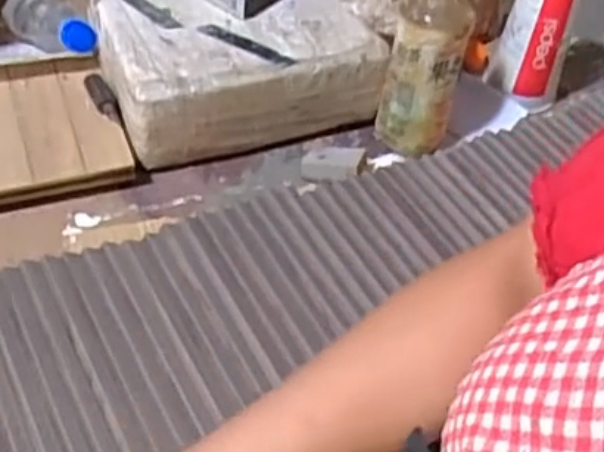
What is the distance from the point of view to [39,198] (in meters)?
0.789

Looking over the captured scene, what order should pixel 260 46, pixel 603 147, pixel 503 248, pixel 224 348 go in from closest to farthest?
pixel 603 147, pixel 503 248, pixel 224 348, pixel 260 46

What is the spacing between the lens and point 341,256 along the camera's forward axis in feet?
2.109

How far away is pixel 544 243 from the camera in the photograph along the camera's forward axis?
37.9 centimetres

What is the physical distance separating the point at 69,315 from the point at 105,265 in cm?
5.3

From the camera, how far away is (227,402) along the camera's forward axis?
0.541m

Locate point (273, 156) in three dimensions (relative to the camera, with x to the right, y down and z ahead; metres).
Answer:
(-0.030, -0.072, 0.874)

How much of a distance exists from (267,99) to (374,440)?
48.3cm

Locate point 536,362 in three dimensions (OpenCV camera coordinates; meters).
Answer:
(0.078, 0.046, 0.272)

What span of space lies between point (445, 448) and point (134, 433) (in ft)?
0.887

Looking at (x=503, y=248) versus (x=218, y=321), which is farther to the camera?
(x=218, y=321)

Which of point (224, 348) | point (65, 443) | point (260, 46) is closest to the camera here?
point (65, 443)

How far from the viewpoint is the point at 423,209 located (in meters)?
0.682

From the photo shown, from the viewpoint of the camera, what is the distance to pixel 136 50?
2.616ft

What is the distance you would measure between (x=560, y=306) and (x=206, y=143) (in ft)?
1.940

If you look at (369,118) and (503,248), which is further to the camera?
(369,118)

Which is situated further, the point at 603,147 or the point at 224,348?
the point at 224,348

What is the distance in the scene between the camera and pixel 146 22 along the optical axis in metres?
0.838

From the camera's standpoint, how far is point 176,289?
0.607 metres

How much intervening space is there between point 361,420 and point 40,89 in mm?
587

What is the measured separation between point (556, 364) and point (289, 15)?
0.655m

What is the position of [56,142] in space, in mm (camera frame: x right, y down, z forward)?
(-234, -80, 820)

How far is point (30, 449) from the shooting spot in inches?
20.28
